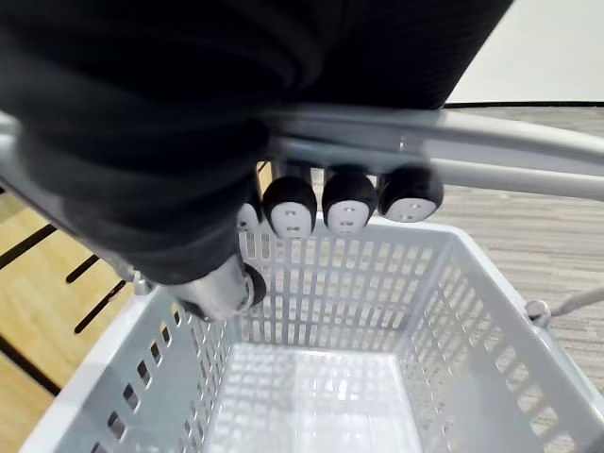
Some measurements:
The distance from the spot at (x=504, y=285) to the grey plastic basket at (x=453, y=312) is 62 millimetres.
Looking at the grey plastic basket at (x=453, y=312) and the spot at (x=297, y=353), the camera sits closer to the grey plastic basket at (x=453, y=312).
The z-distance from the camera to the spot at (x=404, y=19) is 52 millimetres.
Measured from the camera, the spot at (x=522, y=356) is 202 millimetres away.
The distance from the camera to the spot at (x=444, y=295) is 296 millimetres.
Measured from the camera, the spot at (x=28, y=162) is 54 millimetres away.
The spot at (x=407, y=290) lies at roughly 328 millimetres from the camera.
